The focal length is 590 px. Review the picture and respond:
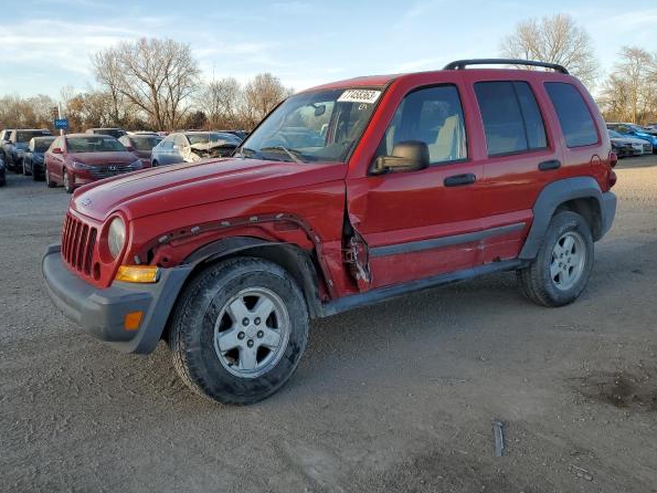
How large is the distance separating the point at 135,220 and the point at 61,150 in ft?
47.1

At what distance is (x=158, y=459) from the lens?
290cm

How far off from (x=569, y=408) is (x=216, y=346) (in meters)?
2.04

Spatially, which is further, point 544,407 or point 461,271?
point 461,271

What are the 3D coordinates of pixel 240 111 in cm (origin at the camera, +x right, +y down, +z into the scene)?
(-784, -1200, 5194)

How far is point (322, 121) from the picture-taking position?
4247 mm

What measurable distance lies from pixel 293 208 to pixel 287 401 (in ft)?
3.78

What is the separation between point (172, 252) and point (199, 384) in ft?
2.44

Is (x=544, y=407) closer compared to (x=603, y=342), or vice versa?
(x=544, y=407)

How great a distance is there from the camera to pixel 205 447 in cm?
301

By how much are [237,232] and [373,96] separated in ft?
4.70

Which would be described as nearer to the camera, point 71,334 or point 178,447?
point 178,447

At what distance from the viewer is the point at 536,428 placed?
10.3 ft

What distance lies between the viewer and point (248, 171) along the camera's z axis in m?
3.66

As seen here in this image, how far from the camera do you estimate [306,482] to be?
8.82 ft

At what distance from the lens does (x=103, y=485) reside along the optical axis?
8.83 ft

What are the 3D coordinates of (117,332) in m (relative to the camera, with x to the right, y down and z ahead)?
(-1.11, 0.45, 3.08)

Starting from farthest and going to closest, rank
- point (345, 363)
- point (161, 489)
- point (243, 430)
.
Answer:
point (345, 363)
point (243, 430)
point (161, 489)

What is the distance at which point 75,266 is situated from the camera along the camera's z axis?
12.0 ft

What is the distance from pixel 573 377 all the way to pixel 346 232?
1.73 m

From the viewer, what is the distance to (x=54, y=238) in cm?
860

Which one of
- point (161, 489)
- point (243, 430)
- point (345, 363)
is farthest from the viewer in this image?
point (345, 363)

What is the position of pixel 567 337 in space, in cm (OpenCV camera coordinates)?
(181, 69, 443)
